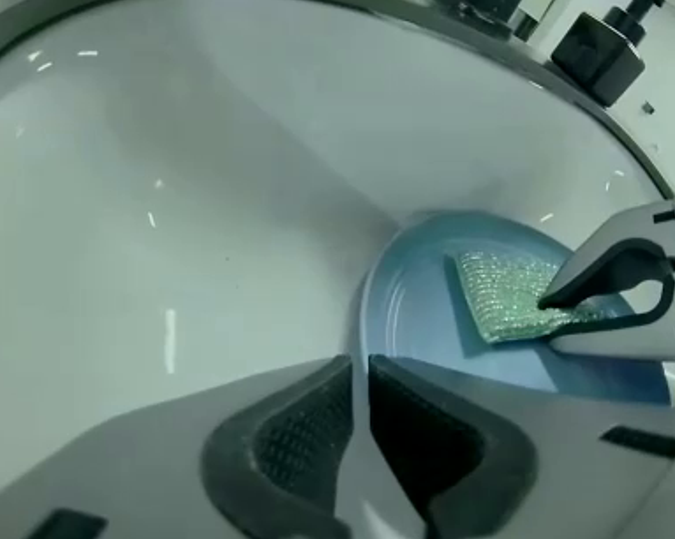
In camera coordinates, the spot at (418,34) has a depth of 10 cm.
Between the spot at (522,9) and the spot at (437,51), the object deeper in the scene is the spot at (522,9).
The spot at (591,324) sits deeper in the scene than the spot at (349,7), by 5 cm.
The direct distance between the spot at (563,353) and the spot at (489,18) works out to 23 cm.
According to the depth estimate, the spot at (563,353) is 15 cm from the camera.
